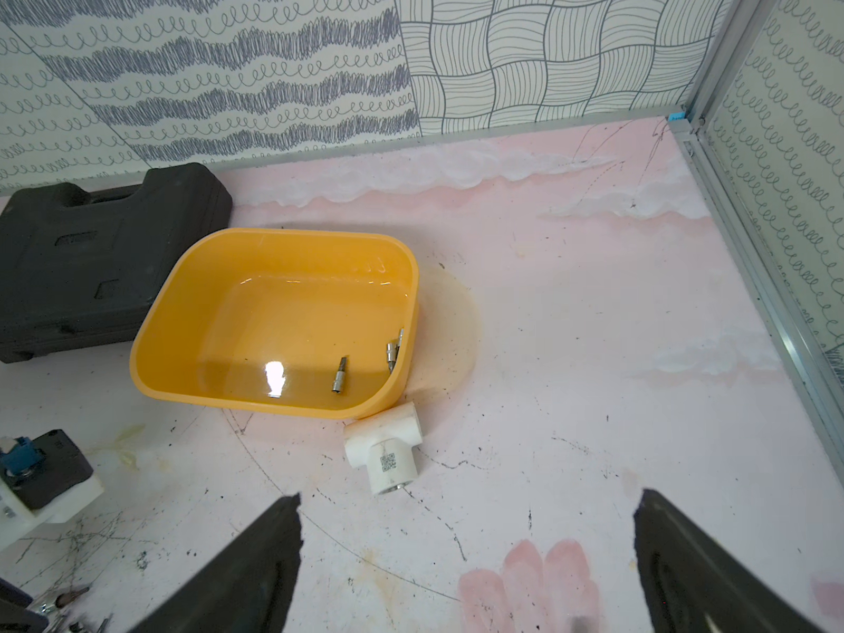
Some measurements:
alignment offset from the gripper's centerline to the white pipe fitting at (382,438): left: 68 millimetres, then down: 127 millimetres
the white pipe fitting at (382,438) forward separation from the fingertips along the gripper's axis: 149 millimetres
